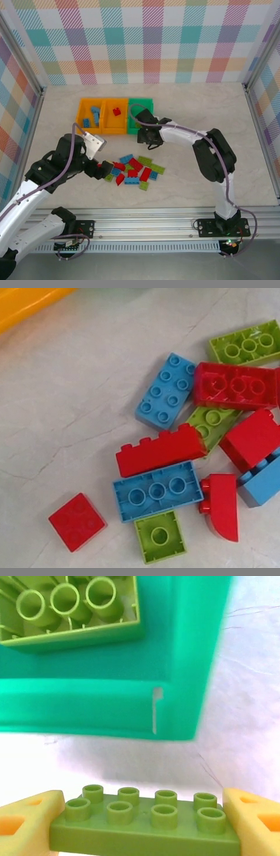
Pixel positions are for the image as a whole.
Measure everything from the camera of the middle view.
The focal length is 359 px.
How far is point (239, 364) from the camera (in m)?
0.30
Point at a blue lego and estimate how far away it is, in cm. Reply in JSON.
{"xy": [158, 491], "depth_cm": 27.5}
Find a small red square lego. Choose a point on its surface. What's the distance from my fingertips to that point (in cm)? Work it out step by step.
Where the fingertips would meet: at (150, 539), depth ≈ 9.3 cm
Small red square lego: at (76, 520), depth ≈ 26.8 cm
Ahead = object depth - fingertip depth = 26.8 - 9.3 = 17.5 cm
Right of the fingertips ≈ -5.3 cm
Down from the fingertips ≈ 5.3 cm
Total distance = sqrt(ahead^2 + right^2 + down^2) = sqrt(17.5^2 + (-5.3)^2 + 5.3^2) = 19.0 cm
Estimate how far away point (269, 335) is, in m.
0.31
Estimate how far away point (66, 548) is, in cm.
27.9
